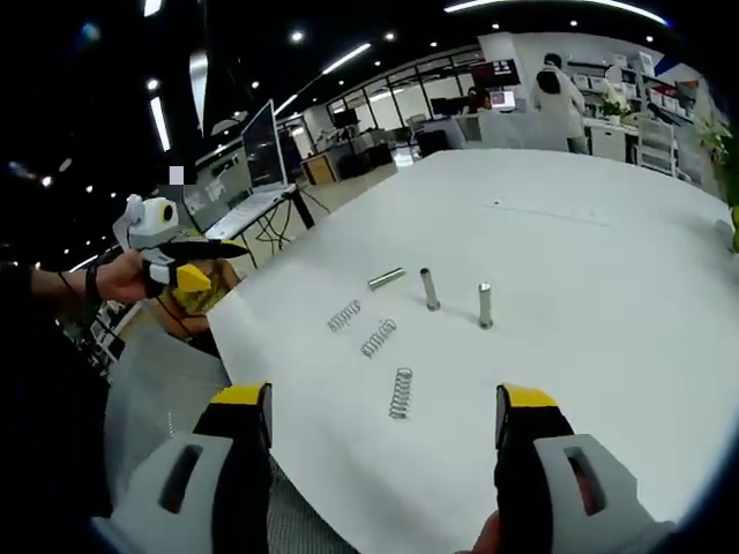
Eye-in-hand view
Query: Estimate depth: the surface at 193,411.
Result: 228 millimeters.
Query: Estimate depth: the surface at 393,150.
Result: 4862 millimeters.
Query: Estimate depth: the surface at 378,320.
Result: 323 millimeters.
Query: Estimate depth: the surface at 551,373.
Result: 184 millimeters.
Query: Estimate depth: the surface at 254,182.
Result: 710 millimeters.
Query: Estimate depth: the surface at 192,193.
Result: 4066 millimeters.
